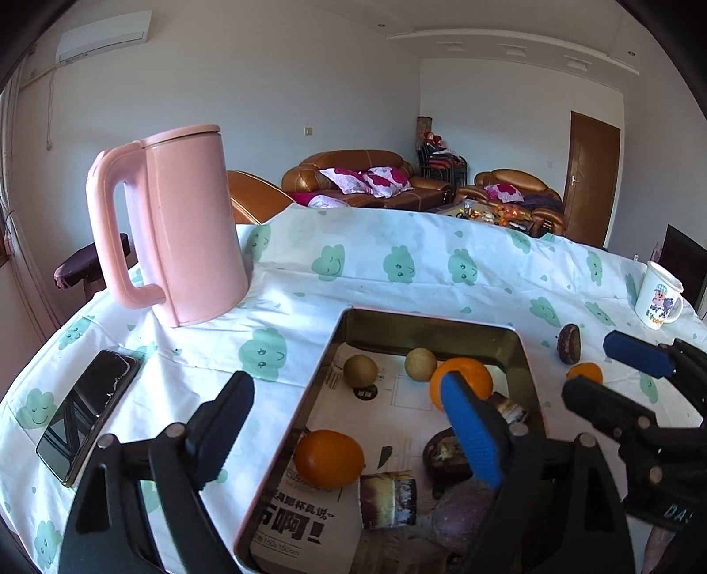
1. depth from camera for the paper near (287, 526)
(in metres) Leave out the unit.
0.108
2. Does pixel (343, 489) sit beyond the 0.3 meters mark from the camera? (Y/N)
N
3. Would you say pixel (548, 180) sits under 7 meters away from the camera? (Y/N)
Y
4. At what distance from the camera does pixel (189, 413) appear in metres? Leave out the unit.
0.171
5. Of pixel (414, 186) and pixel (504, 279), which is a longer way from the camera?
pixel (414, 186)
